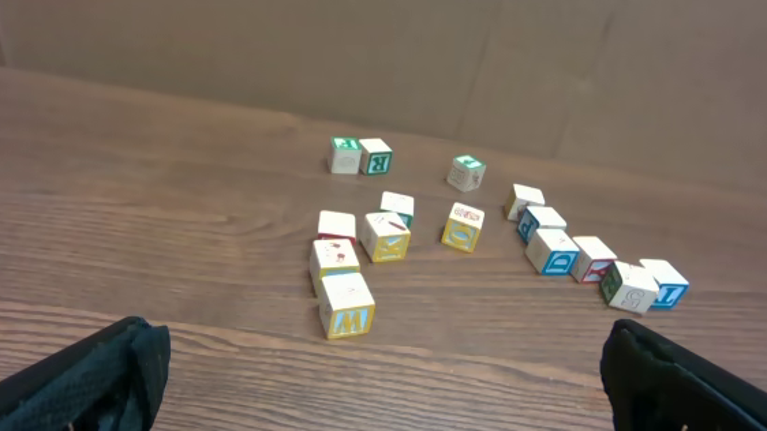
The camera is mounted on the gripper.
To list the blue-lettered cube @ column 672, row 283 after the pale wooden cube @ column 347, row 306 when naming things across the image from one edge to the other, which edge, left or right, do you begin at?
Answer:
Left.
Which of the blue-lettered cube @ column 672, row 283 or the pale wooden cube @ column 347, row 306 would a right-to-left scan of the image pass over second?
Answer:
The pale wooden cube.
